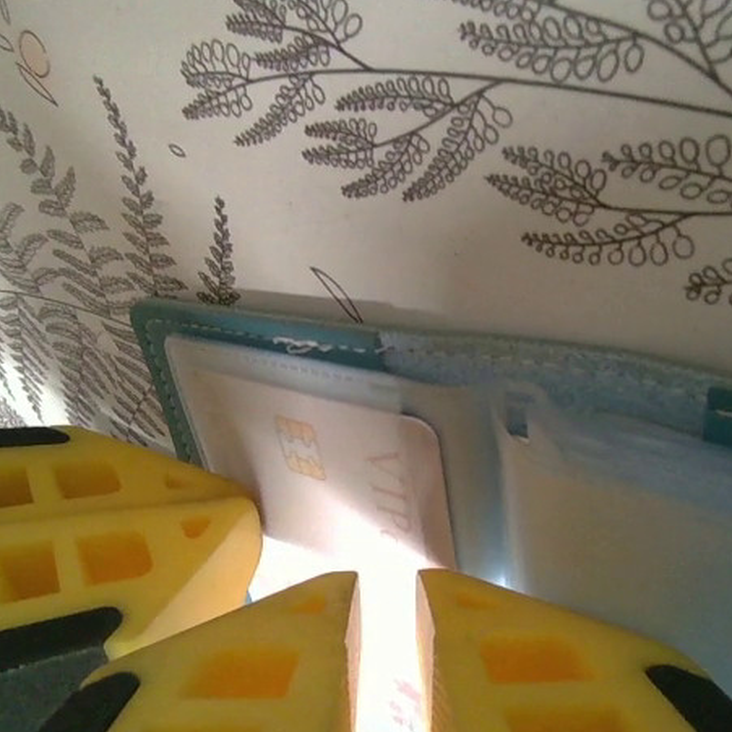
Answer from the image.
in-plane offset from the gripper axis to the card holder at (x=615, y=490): right by 2.7 cm / up by 2.5 cm
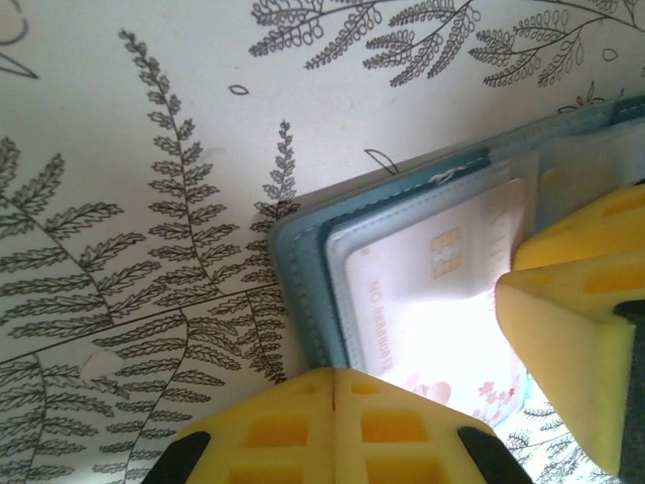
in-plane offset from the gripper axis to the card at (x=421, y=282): right by 2.2 cm / up by 2.1 cm
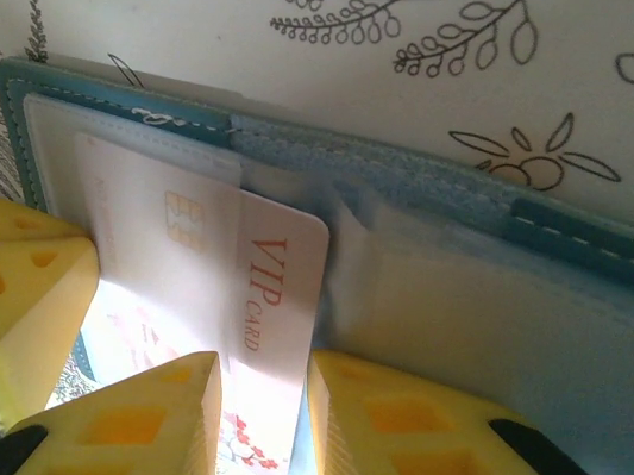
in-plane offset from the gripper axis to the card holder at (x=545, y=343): right by 3.9 cm / up by 2.5 cm
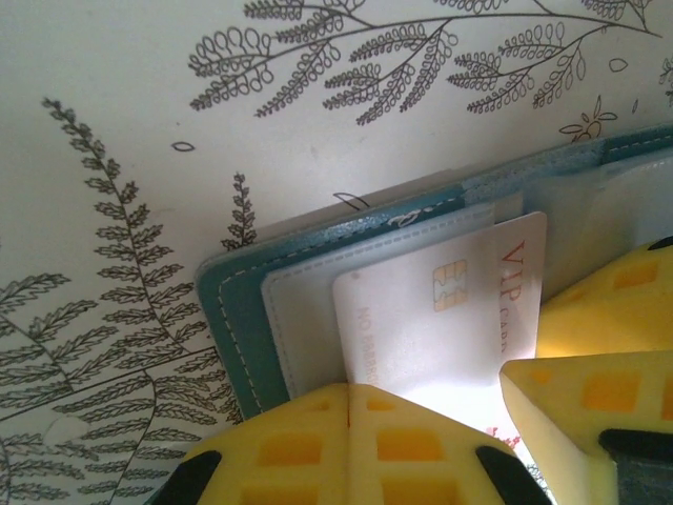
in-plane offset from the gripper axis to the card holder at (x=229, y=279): left by 2.2 cm / up by 3.4 cm
